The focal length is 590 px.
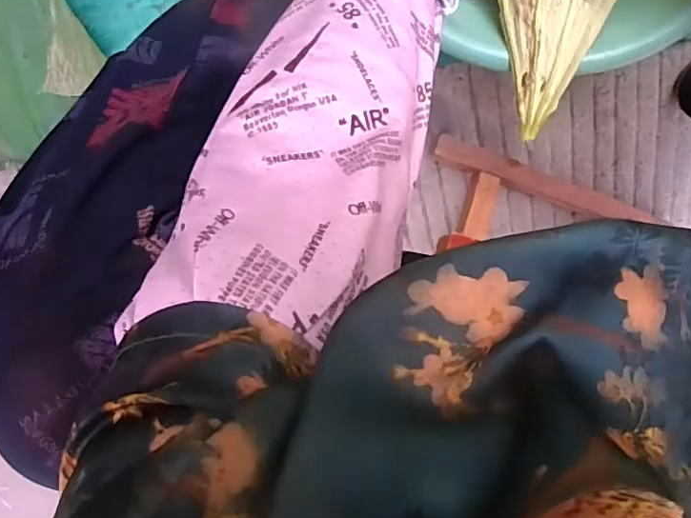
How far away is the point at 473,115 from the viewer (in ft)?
1.906

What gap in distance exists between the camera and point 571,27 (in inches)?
15.93

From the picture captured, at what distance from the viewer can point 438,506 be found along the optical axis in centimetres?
15.4

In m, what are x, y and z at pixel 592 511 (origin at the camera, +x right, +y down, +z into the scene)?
(0.058, 0.064, 0.127)

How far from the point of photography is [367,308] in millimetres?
194

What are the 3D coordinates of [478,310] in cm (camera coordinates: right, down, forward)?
(4.4, 1.7, 18.9)

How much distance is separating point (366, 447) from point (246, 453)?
3.6 centimetres

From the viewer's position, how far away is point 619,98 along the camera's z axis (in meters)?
0.542

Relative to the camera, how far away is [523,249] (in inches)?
7.34

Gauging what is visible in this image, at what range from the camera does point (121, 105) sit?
28.6cm

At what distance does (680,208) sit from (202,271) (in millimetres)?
624

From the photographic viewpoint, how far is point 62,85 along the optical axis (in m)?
0.485

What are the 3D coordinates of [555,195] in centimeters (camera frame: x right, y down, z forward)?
(22.6, -7.0, 60.1)

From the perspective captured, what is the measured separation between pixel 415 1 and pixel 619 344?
21.5cm

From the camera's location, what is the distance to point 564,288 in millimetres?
192
